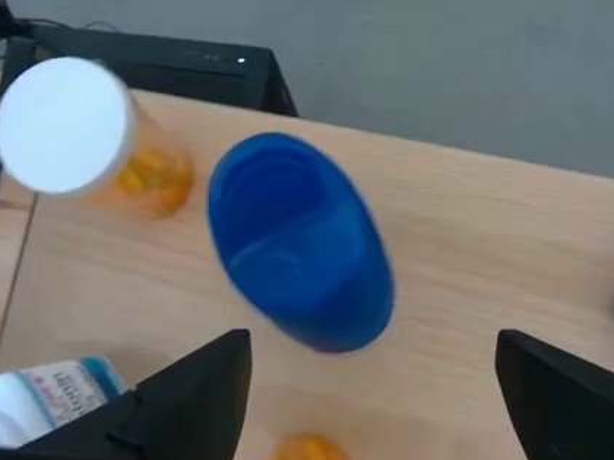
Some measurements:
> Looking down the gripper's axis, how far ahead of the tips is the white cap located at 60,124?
67 millimeters
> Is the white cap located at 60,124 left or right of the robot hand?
left
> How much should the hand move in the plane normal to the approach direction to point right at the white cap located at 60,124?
left by 101 millimeters, up by 45 millimeters
